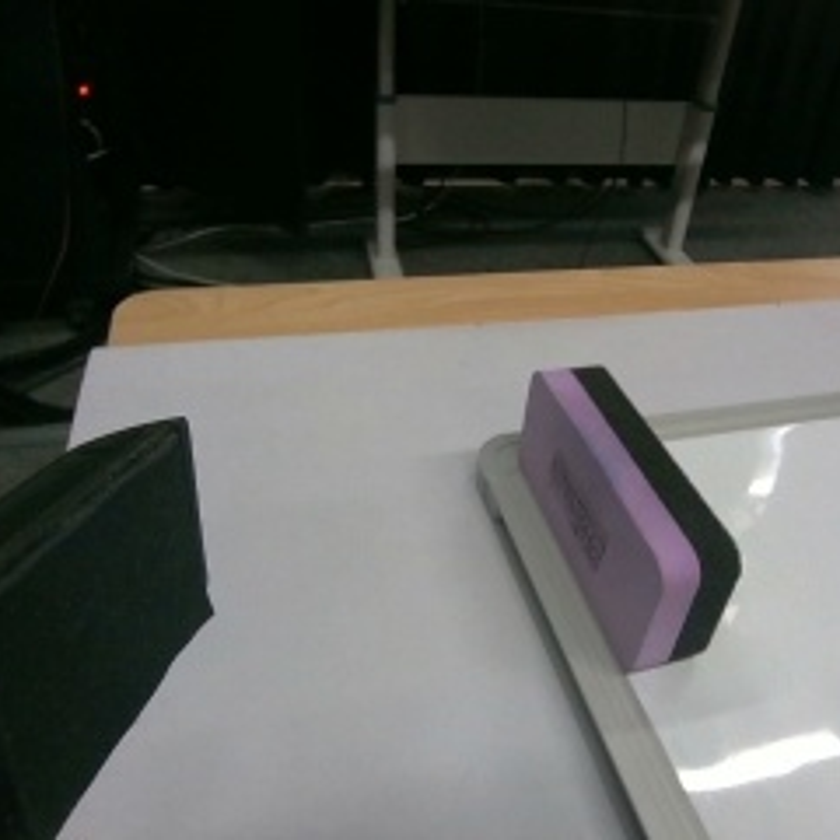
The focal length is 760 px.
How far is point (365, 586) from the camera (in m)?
0.271
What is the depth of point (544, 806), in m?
0.215
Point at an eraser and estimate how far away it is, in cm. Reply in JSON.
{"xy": [645, 544], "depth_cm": 22.0}
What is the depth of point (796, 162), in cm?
238.1
